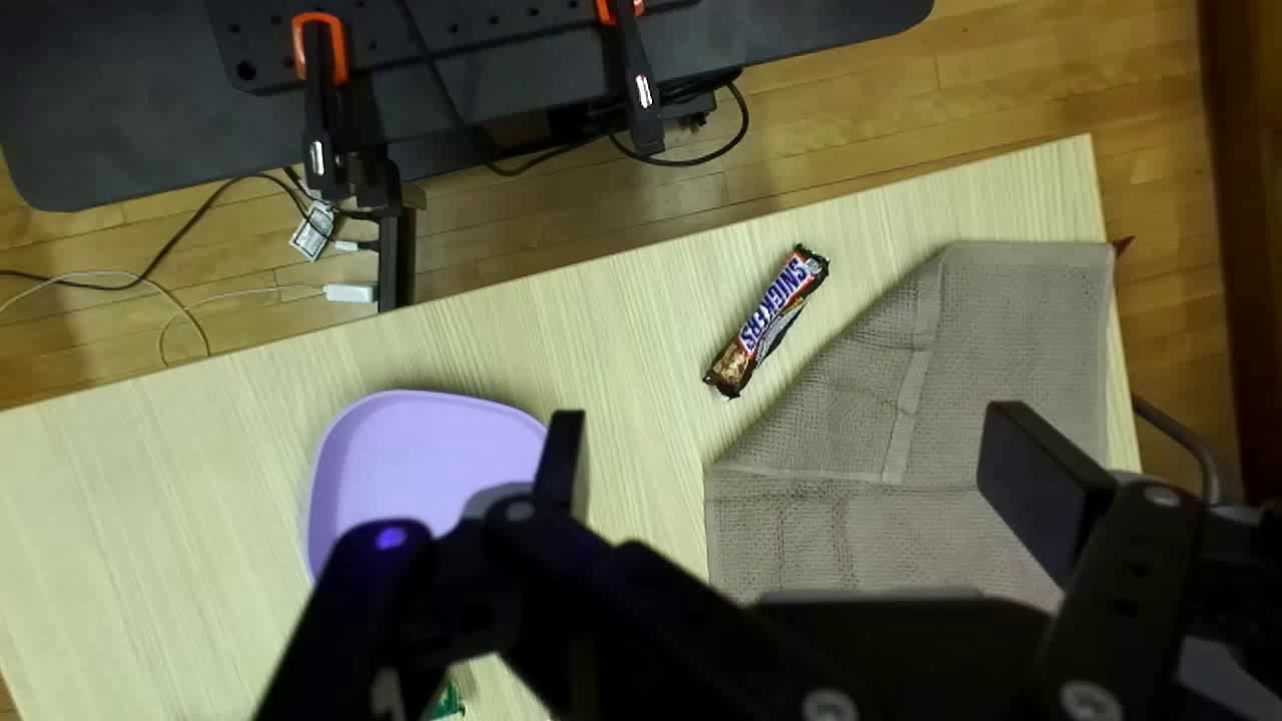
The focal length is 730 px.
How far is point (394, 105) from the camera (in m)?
0.486
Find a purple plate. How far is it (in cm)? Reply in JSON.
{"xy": [422, 462], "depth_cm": 55.3}
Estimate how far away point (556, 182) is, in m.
1.248
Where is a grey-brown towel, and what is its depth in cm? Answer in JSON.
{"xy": [1032, 331], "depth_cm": 58.3}
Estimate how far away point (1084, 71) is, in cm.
130.4
